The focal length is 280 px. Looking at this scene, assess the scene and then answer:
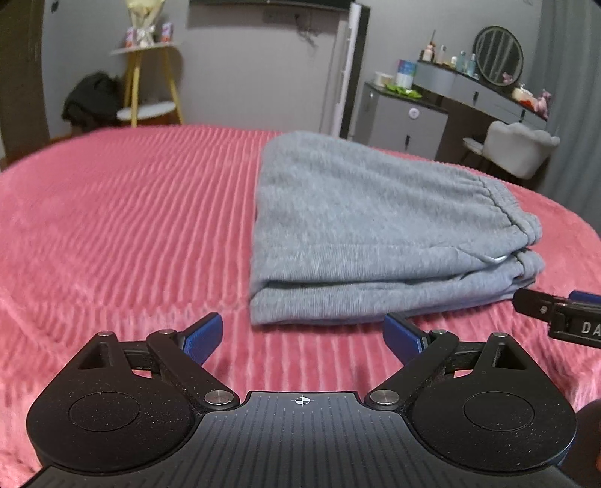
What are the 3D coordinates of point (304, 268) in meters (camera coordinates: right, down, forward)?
(0.001, 0.012, 0.196)

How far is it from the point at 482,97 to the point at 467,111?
0.129m

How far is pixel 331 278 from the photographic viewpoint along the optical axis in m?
0.192

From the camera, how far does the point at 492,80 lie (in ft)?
4.006

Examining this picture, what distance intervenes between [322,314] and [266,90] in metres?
1.736

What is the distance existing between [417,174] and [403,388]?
0.298 metres

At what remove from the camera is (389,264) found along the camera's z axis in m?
0.199

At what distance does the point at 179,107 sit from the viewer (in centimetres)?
148.9

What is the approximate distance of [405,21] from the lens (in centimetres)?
112.9

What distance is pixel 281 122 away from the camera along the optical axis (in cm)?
169.1

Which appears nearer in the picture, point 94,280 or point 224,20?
point 94,280

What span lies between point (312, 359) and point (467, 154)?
5.330 feet

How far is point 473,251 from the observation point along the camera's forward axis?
0.690ft

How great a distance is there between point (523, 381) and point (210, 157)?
0.429 meters

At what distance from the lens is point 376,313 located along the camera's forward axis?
18.9 centimetres

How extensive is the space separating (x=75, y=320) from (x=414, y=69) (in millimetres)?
1783

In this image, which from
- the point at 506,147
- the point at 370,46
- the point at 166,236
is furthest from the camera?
the point at 370,46

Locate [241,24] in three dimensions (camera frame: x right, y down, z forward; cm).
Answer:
(-36.8, -136.7, 125.4)

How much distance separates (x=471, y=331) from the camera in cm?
21.7

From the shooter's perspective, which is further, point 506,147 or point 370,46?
point 370,46

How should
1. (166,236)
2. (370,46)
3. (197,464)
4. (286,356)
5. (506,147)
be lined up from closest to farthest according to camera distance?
(197,464) → (286,356) → (166,236) → (506,147) → (370,46)

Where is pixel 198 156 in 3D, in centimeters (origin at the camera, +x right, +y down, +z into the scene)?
(-15.9, -14.4, 39.2)

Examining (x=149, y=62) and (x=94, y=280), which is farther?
(x=149, y=62)
